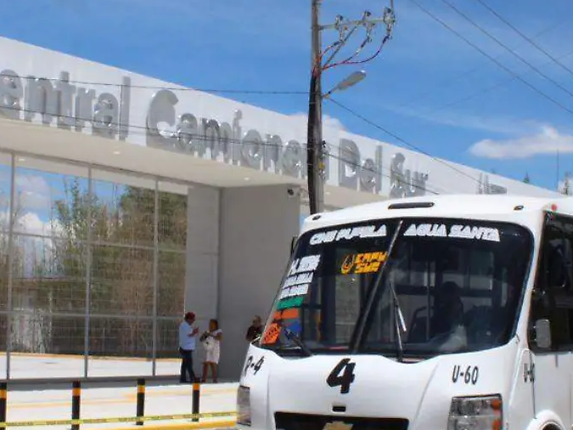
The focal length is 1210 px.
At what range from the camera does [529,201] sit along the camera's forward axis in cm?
1006

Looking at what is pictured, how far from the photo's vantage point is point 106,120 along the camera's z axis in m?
24.3

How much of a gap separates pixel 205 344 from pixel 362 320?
21.3 metres

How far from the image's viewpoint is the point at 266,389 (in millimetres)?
9337

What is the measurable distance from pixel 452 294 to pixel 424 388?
978 mm

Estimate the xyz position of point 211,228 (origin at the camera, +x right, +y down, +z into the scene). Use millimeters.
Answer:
(-2040, 358, 32791)

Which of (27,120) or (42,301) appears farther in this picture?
(42,301)

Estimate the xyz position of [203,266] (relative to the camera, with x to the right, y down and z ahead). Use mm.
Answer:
(-2260, 1391, 32632)

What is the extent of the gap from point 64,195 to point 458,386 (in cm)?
2075

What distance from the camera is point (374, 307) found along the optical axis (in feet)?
30.9

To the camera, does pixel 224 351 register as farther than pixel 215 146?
Yes

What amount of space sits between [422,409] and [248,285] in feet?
78.3

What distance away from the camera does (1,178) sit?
86.8 ft

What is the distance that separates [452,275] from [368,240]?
79cm

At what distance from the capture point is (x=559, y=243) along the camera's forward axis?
10179 mm

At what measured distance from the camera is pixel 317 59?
2484cm

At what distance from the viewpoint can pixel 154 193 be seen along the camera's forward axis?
31.2 meters

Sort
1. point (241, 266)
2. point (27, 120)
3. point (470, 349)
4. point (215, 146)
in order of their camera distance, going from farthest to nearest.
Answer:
point (241, 266) → point (215, 146) → point (27, 120) → point (470, 349)

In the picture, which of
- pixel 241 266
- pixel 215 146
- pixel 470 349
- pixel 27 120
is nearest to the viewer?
pixel 470 349

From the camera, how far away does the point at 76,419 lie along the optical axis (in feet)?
57.5

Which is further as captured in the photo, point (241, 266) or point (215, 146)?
point (241, 266)

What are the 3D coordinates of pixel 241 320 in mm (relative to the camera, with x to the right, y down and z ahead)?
(-1221, 2849, 32525)

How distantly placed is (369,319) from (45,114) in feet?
48.4
